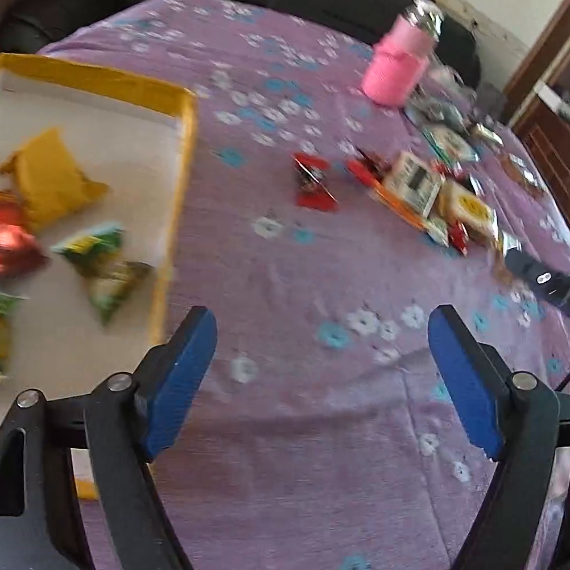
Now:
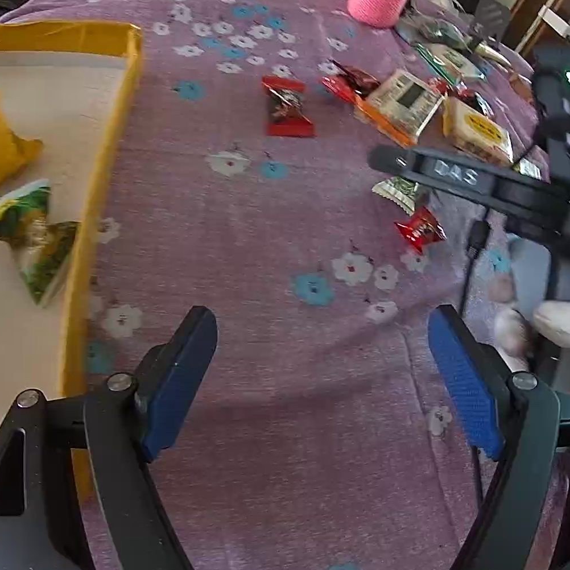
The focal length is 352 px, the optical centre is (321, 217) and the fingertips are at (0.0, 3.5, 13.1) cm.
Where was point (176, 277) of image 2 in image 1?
[226, 318]
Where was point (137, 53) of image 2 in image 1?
[194, 120]
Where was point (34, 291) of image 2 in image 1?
[104, 317]
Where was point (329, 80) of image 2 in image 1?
[350, 162]
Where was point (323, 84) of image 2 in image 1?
[345, 165]
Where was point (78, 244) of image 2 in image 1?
[157, 285]
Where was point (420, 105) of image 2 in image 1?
[424, 187]
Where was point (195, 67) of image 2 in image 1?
[235, 136]
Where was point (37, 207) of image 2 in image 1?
[117, 247]
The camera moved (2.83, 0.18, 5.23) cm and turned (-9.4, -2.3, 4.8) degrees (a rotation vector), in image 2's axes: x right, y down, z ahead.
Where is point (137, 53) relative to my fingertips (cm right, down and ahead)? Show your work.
In image 1: (194, 120)
Lens distortion: too large to triangulate
Depth ≈ 20.8 cm
Right of the camera ≈ -13.3 cm
Down from the camera ≈ -11.8 cm
Offset = (right, down, depth) - fingertips = (-13.3, -11.8, 20.8) - (0.0, 3.5, 13.1) = (-13.3, -15.3, 7.7) cm
If I closed now, would that point be between the fingertips? no
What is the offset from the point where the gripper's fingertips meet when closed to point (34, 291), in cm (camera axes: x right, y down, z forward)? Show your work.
In image 1: (104, 317)
Lens distortion: too large to triangulate
Depth ≈ 12.9 cm
Right of the camera ≈ -14.4 cm
Down from the camera ≈ 3.7 cm
Offset = (right, down, depth) - fingertips = (-14.4, 3.7, 12.9) - (0.0, 3.5, 13.1) = (-14.4, 0.2, -0.2) cm
If I closed now, would that point be between the fingertips? no
